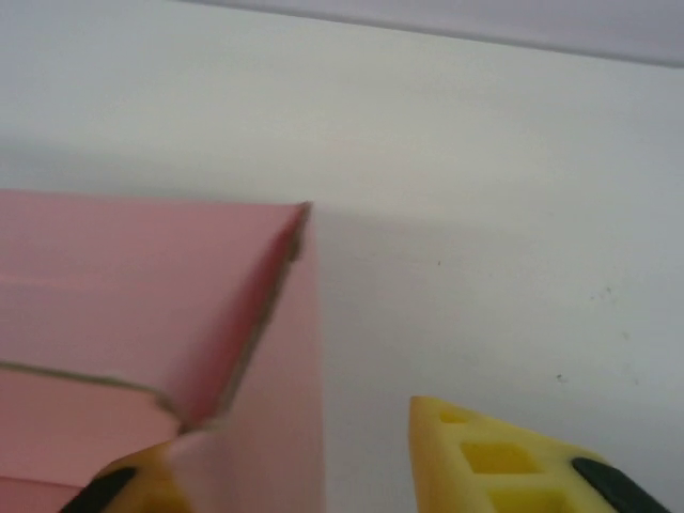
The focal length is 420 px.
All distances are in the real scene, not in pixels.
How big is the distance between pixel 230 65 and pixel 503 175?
0.836 ft

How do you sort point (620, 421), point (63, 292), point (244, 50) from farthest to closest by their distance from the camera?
point (244, 50) → point (63, 292) → point (620, 421)

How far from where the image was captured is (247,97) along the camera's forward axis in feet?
1.147

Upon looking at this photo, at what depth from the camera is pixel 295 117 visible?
1.110 ft

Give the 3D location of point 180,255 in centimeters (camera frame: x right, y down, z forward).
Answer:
(-10.3, 0.0, 26.2)

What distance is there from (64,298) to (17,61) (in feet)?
0.867

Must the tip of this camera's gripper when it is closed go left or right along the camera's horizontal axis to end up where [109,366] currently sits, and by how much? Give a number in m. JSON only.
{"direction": "left", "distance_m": 0.129}

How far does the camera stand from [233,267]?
0.846ft

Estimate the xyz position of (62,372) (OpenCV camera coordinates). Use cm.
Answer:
(-14.9, 6.1, 21.8)

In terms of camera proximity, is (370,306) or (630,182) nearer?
(370,306)

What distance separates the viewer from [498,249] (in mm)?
276

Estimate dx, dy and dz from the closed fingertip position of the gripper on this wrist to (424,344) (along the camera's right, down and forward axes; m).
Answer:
(0.045, 0.015, 0.147)

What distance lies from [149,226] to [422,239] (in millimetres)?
182

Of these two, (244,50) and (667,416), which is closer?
(667,416)

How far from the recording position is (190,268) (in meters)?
0.258

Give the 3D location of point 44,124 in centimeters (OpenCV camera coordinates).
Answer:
(-23.8, -10.5, 32.7)

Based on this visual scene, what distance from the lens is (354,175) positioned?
0.306 meters

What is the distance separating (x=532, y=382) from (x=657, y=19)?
0.371 meters

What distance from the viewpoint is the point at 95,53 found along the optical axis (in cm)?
37.7

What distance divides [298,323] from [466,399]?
10.1 cm

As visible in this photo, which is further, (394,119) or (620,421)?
(394,119)

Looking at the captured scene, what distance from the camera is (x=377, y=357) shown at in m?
0.236

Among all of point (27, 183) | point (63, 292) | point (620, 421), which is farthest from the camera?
point (27, 183)

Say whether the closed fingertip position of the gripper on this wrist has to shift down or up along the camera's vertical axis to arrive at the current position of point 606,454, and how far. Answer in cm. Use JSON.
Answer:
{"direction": "down", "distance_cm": 6.6}

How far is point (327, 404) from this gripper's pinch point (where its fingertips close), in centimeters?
13.5

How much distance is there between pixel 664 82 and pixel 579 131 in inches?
4.65

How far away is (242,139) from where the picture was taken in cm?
32.3
